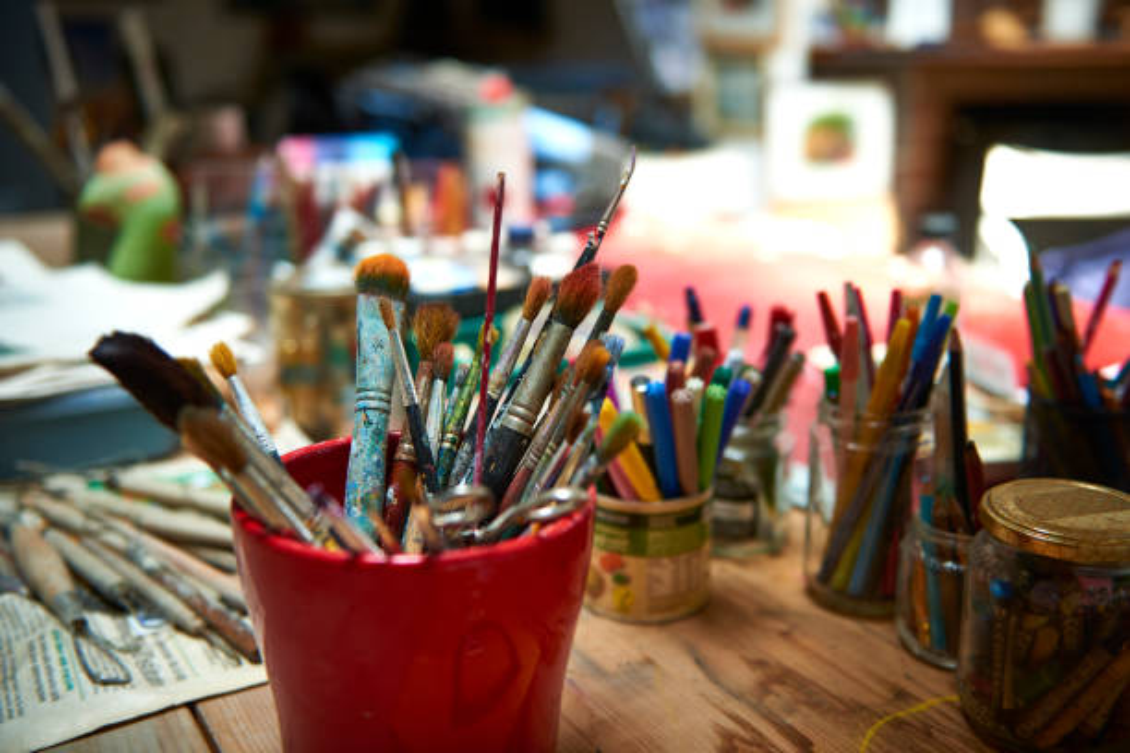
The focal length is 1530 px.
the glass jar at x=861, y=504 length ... 98 mm
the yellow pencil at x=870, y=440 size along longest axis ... 137 mm
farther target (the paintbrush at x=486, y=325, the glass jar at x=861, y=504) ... The glass jar
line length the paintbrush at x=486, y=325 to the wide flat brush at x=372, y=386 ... 57 mm
